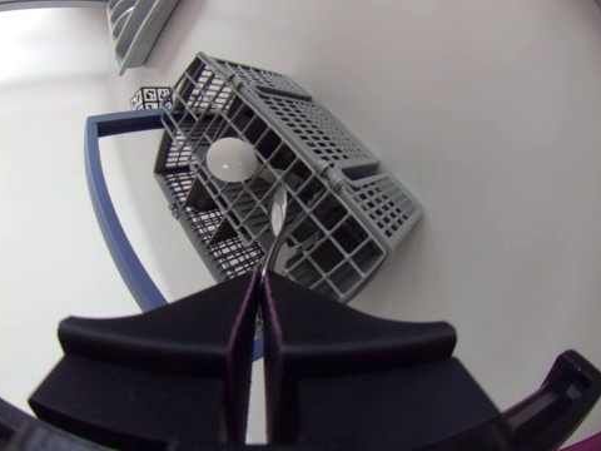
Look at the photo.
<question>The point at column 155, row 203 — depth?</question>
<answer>573 mm</answer>
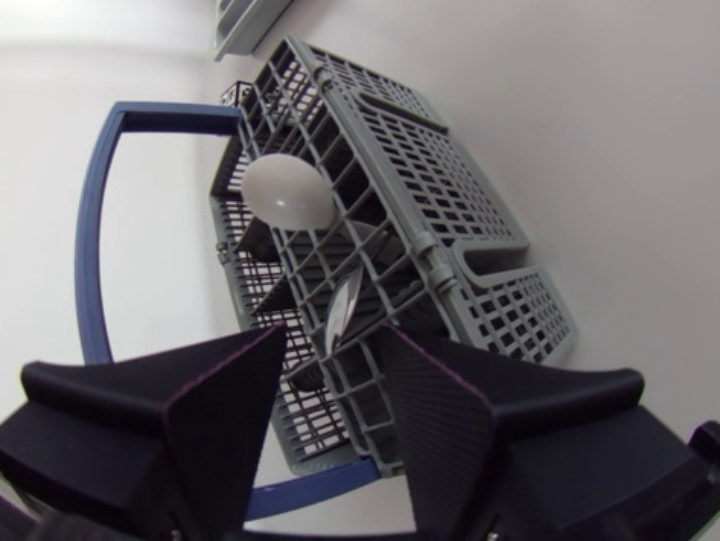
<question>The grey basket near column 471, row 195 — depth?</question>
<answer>171 mm</answer>
